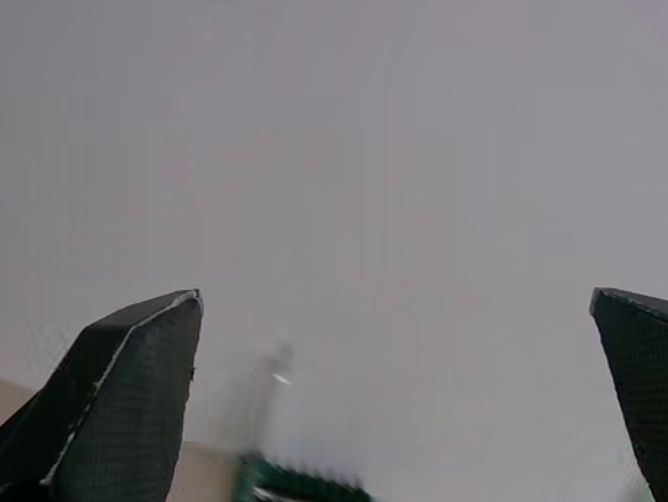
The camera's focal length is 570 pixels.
Distance from camera to the surface at [619, 320]: does it exceed 20 centimetres?
a. Yes b. No
b.

How far back from the lens is the surface at [619, 303]?
a. 9 centimetres b. 6 centimetres
a.

how much further is the surface at [263, 419] than the surface at [144, 426] from the cam
a. 64 centimetres b. 135 centimetres
a.

Depth-wise, which is further back, the surface at [52, 394] or the surface at [143, 49]?
a. the surface at [52, 394] b. the surface at [143, 49]
b.

How far apart are the surface at [143, 49] and the surface at [144, 426] in real space, point to point?
a. 74 centimetres b. 51 centimetres
a.

Tell me how far into the scene the surface at [198, 82] sits, measured from the camera.
a. 20 centimetres b. 72 centimetres c. 138 centimetres d. 38 centimetres
b.

